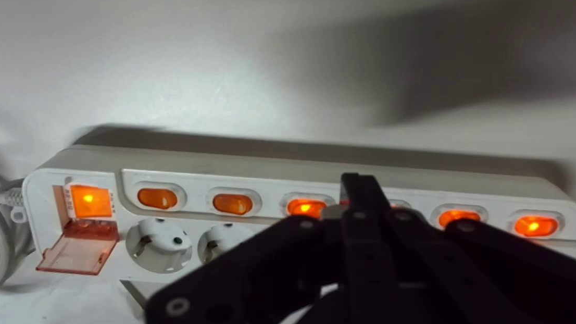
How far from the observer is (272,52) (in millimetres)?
212

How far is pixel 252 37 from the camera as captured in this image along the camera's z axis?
209 millimetres

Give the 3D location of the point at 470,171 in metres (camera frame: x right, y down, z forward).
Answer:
(0.113, 0.006, 0.236)

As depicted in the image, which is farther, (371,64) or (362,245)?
(371,64)

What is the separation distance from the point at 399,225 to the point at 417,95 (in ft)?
0.387

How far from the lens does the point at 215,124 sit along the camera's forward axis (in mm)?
231

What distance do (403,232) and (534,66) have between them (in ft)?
0.503

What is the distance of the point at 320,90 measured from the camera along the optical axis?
21.9 centimetres

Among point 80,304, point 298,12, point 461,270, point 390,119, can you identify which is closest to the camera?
point 461,270

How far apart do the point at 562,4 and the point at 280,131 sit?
163 mm

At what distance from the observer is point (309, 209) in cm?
21.3

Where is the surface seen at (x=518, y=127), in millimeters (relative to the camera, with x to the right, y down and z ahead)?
(136, -20, 224)

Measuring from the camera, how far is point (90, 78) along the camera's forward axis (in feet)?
0.731

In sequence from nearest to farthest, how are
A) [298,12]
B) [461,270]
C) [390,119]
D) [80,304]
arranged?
1. [461,270]
2. [298,12]
3. [390,119]
4. [80,304]

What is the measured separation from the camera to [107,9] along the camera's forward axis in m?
0.206

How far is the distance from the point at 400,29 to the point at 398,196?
9.0cm

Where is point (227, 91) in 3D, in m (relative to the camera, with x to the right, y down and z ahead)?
(-0.035, -0.041, 0.222)

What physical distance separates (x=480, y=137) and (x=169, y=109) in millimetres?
187

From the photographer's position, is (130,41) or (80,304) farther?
(80,304)

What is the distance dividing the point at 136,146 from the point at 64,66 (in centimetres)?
6.0

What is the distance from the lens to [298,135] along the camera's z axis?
231 mm

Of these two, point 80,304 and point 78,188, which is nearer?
point 78,188

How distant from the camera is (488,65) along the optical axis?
0.209m
